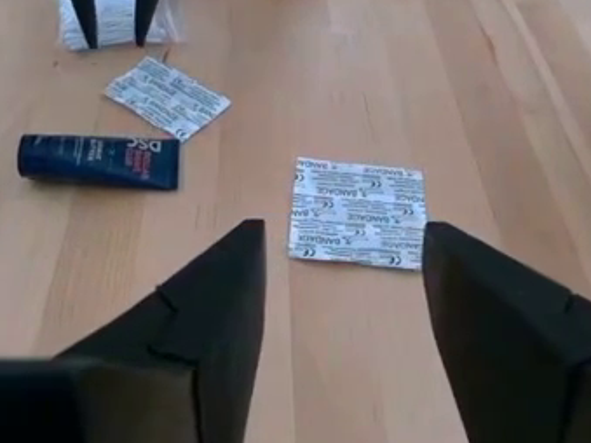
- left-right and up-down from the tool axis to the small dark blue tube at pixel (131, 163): left by 0.123m / down by 0.086m
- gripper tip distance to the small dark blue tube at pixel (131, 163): 0.299m
